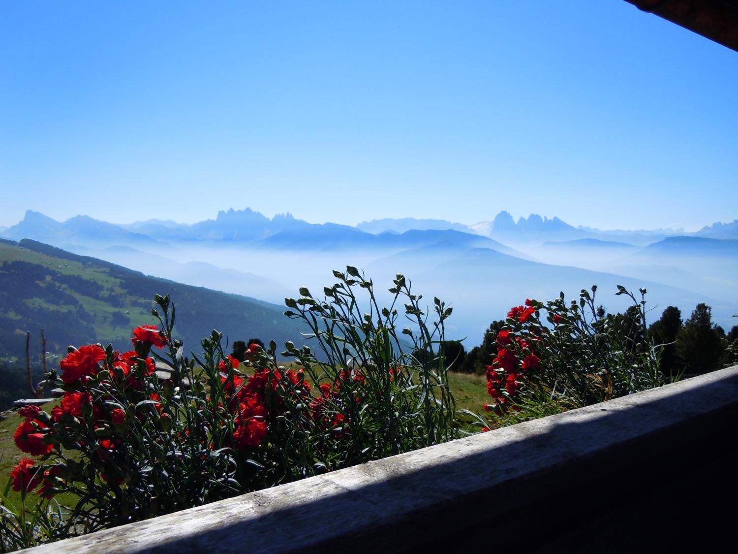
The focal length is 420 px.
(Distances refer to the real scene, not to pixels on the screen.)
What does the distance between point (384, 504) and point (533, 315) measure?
214 cm

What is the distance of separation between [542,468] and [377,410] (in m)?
0.85

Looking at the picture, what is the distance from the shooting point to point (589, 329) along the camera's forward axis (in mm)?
2605

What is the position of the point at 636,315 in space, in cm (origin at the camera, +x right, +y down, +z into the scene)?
(176, 26, 278)

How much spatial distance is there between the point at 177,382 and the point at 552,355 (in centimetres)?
215

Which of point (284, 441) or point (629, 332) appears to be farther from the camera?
point (629, 332)

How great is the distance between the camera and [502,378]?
2965 mm

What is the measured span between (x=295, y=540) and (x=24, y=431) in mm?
1172

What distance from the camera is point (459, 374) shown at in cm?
927

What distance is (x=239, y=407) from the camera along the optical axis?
1463mm

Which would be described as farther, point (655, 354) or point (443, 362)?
point (655, 354)

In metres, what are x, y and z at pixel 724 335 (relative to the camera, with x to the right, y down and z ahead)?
(3.90, 0.64, 4.63)

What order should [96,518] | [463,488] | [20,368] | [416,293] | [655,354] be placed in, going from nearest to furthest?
[463,488] < [96,518] < [416,293] < [655,354] < [20,368]

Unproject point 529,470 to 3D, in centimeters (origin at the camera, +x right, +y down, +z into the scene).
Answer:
(36, 43, 94)

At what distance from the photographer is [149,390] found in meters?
1.44

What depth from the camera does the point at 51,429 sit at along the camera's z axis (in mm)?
1145

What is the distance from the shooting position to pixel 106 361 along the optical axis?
129cm

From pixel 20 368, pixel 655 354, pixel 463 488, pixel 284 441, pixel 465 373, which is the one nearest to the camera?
pixel 463 488

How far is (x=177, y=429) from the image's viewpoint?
1.36 m

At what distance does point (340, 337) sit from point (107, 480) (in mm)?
939

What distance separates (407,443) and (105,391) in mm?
1077

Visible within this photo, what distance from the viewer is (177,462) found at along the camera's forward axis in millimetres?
1280

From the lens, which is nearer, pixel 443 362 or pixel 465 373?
pixel 443 362
